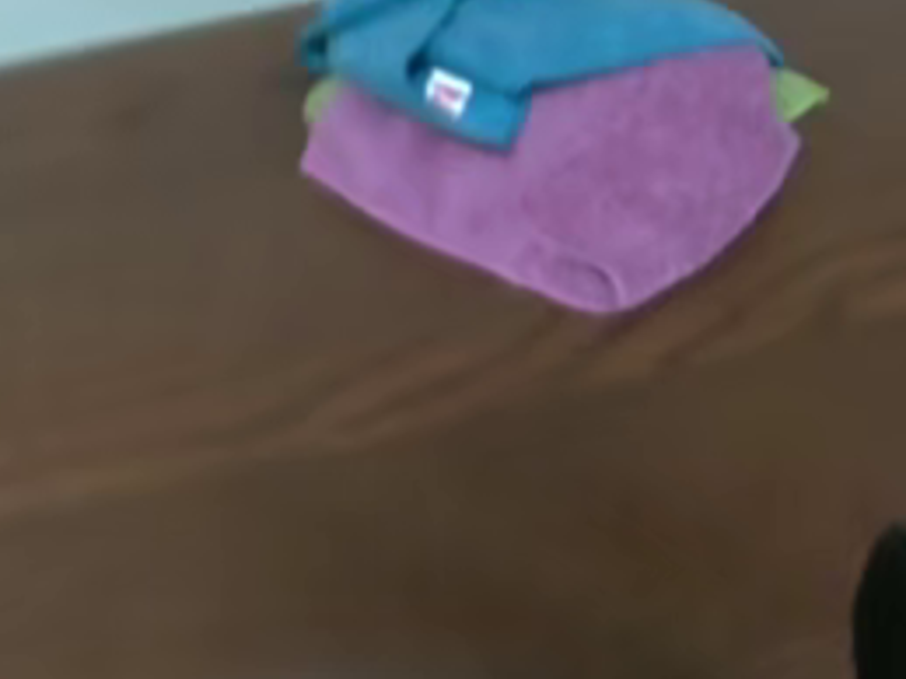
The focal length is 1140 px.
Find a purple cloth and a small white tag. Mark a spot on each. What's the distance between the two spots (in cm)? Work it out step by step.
Purple cloth: at (638, 173), depth ≈ 51.3 cm
Small white tag: at (442, 89), depth ≈ 54.2 cm
Offset in the image plane ≈ 9.4 cm
Depth offset = 54.2 − 51.3 = 2.9 cm
Straight-line distance = √(offset in the image plane² + depth offset²) = √(9.4² + 2.9²) = 9.8 cm
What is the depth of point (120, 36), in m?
0.718
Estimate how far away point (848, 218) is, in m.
0.503
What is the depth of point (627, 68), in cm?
54.4
